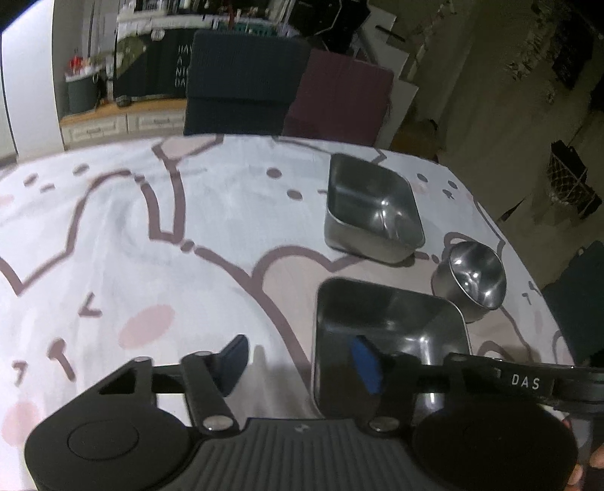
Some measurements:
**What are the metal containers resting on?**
The metal containers are on the patterned cloth covering the table.

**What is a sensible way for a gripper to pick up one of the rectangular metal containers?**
Grip it firmly by one side wall.

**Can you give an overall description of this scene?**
A black gripper reaches over a table covered with a white patterned cloth, on which several shiny metal containers stand. Chairs are pushed up behind the table, and a counter with drawers is visible in the background.

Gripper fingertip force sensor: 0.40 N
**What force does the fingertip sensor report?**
0.40 N

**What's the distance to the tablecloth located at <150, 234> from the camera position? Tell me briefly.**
Estimated at 23.7 cm.

